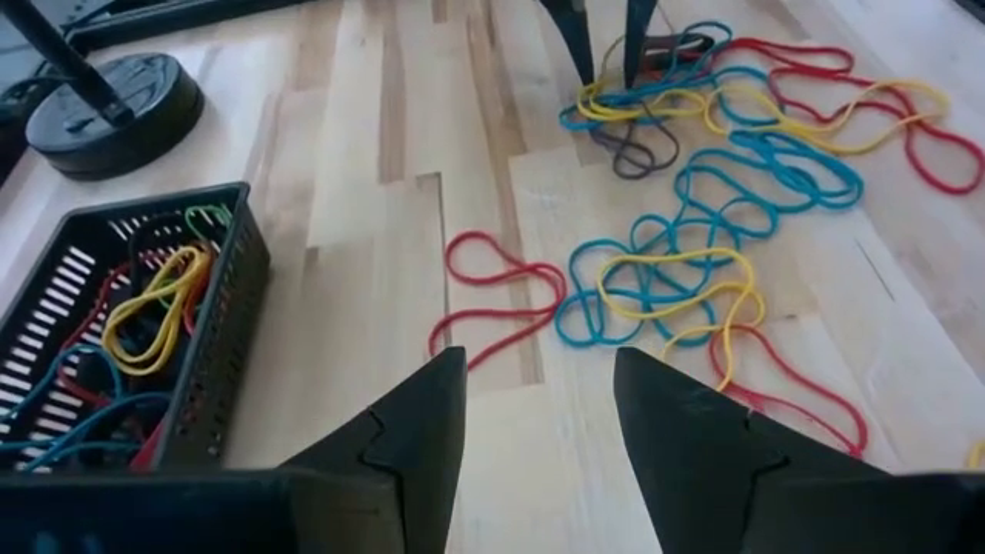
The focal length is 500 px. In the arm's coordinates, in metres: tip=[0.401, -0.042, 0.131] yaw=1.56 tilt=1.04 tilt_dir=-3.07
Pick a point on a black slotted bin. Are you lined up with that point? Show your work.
Black slotted bin: pixel (86, 248)
Spot straight below the gripper: (566, 514)
Error right in the picture ≈ -0.254 m
Error up in the picture ≈ 0.137 m
Picture right, in the arm's axes = (cos(yaw), sin(yaw)) = (cos(1.56), sin(1.56)) = (0.011, 1.000)
Picture up, in the arm's axes = (-sin(yaw), cos(yaw)) = (-1.000, 0.011)
Move = error right * picture right + error up * picture up = -0.254 * (0.011, 1.000) + 0.137 * (-1.000, 0.011) = (-0.140, -0.252) m
Target = tip + move = (0.401, -0.042) + (-0.140, -0.252) = (0.261, -0.294) m
Length of the move = sqrt((-0.140)^2 + (-0.252)^2) = 0.288 m
Lined up (within 0.02 m)? 0.288 >= 0.02, so no
